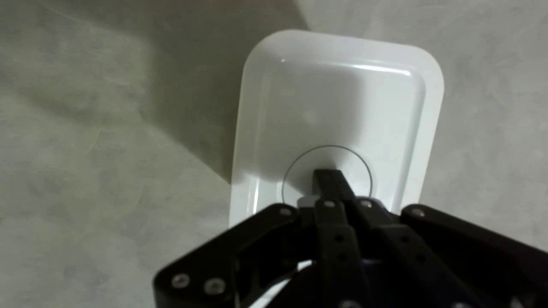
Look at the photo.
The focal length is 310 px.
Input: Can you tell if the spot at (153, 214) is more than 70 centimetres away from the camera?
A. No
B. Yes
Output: A
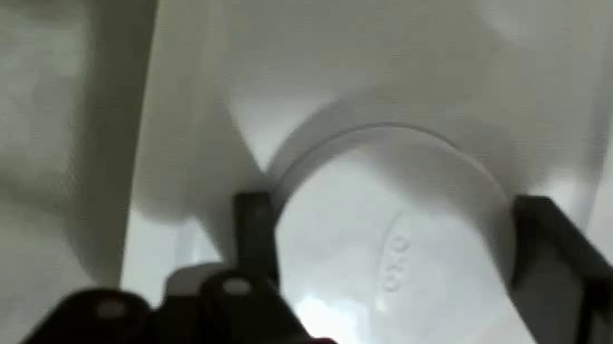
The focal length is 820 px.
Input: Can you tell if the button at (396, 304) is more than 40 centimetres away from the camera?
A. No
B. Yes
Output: A
